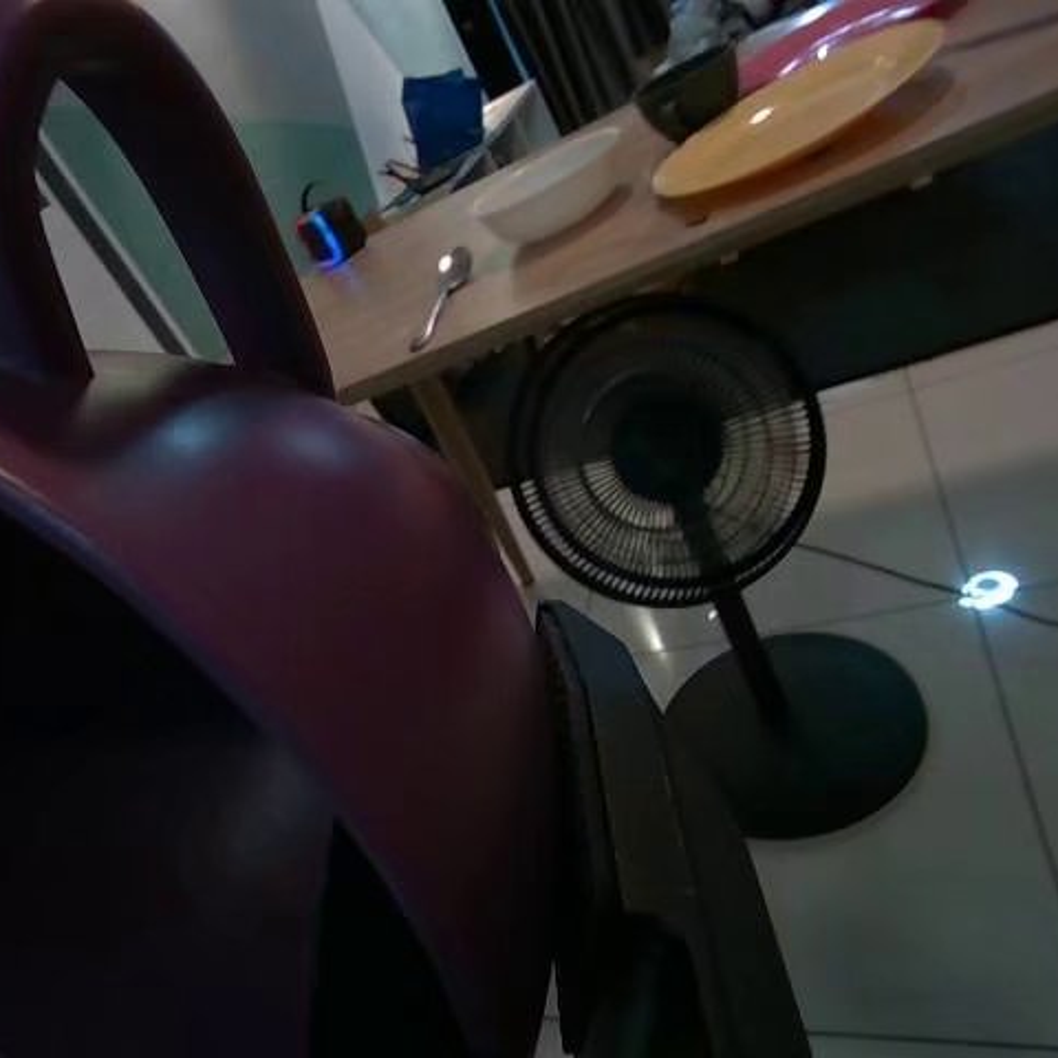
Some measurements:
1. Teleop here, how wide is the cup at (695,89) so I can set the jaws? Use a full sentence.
The true width of the cup at (695,89) is 6.0 cm.
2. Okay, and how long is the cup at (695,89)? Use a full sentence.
The estimate for the length of the cup at (695,89) is 8.8 cm.
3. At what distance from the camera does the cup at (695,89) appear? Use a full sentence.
Measured from the camera, the cup at (695,89) is 76.2 cm away.
